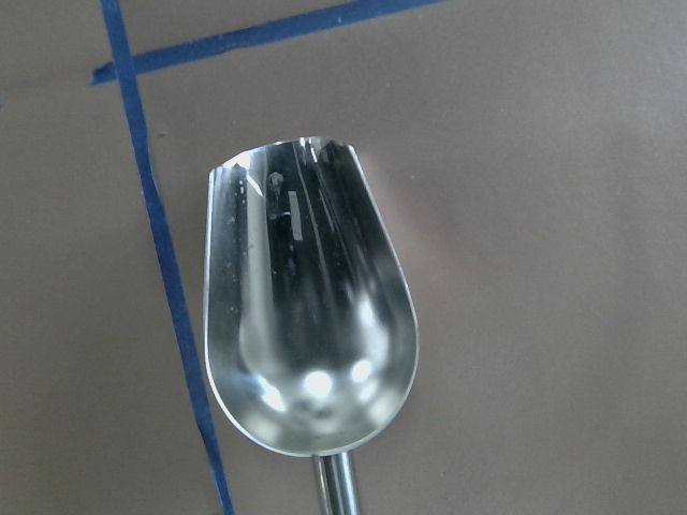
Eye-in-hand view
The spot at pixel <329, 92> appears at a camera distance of 26 cm.
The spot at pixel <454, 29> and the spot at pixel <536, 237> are 11 cm apart.
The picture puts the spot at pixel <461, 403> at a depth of 27 cm.
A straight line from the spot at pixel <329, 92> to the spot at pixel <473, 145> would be 8 cm long.
